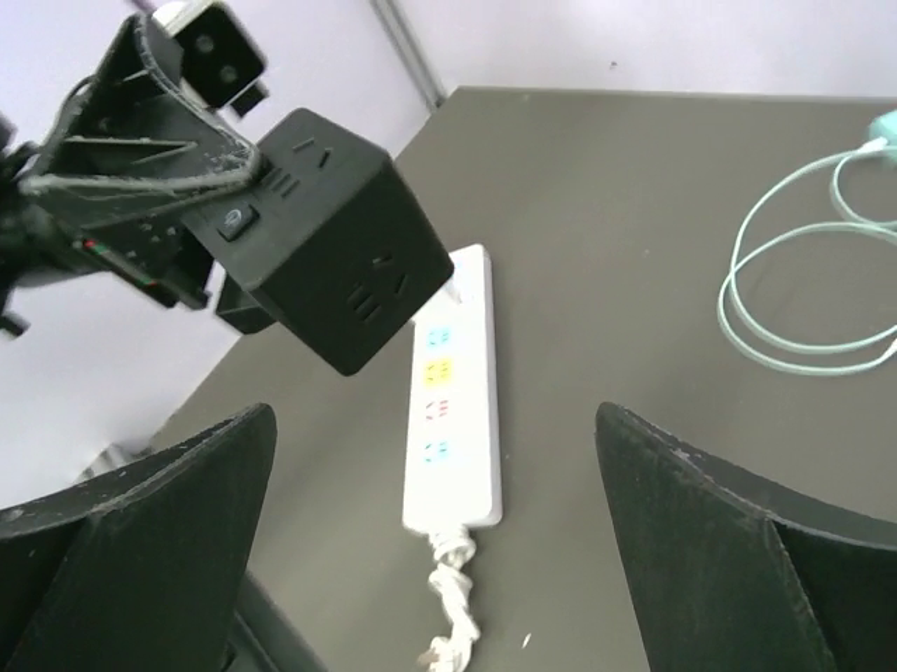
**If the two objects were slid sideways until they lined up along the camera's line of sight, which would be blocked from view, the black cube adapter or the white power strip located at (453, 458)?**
The white power strip

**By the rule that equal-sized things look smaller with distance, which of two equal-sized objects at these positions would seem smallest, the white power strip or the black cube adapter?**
The white power strip

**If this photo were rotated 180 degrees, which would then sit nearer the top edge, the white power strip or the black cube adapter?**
The white power strip

